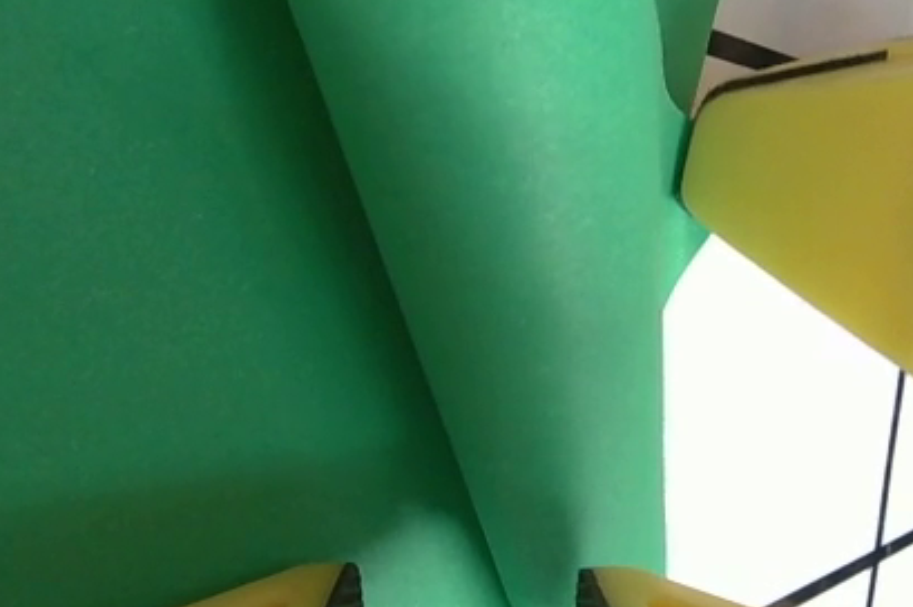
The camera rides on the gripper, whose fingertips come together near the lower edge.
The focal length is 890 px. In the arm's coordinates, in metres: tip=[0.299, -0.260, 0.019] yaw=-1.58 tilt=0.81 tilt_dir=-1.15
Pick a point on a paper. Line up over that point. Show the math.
Paper: at (193, 190)
Where the gripper would land: (401, 569)
Error right in the picture: about -0.023 m
Error up in the picture: about 0.044 m
Picture right, in the arm's axes = (cos(yaw), sin(yaw)) = (cos(-1.58), sin(-1.58)) = (-0.009, -1.000)
Picture up, in the arm's axes = (-sin(yaw), cos(yaw)) = (1.000, -0.009)
Move = error right * picture right + error up * picture up = -0.023 * (-0.009, -1.000) + 0.044 * (1.000, -0.009) = (0.044, 0.023) m
Goal = tip + move = (0.299, -0.260) + (0.044, 0.023) = (0.343, -0.237) m
Length of the move = sqrt(0.044^2 + 0.023^2) = 0.050 m
Lined up to begin with (within 0.02 m)? 0.050 >= 0.02, so no
